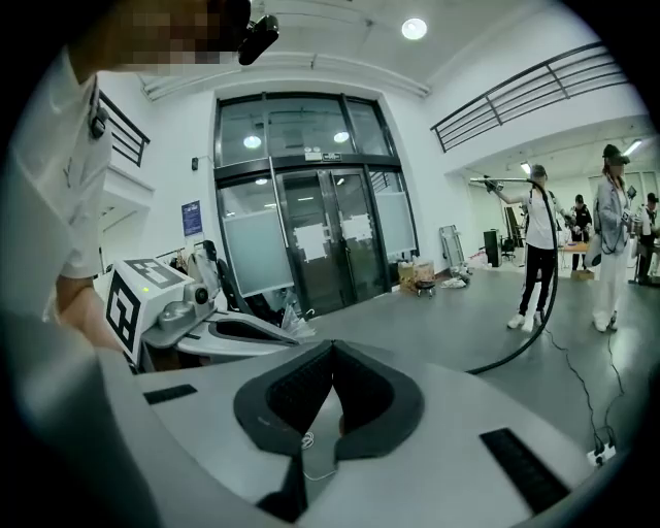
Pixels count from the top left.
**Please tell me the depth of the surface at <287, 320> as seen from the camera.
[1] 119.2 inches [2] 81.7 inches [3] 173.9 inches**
2

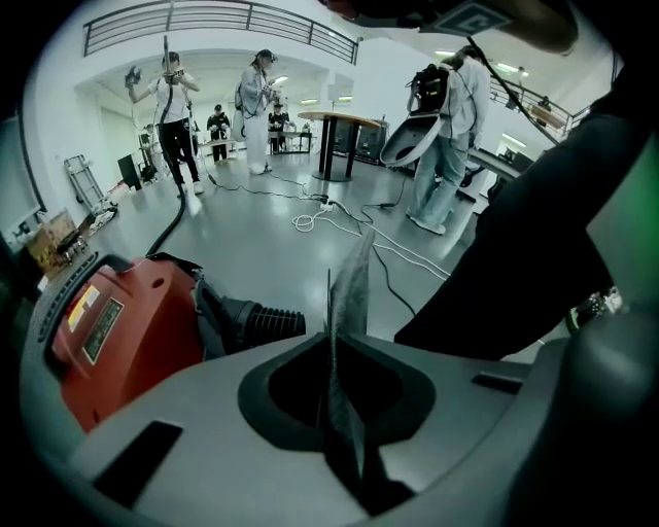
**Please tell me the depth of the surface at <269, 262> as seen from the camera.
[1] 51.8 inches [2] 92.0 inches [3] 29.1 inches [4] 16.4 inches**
3

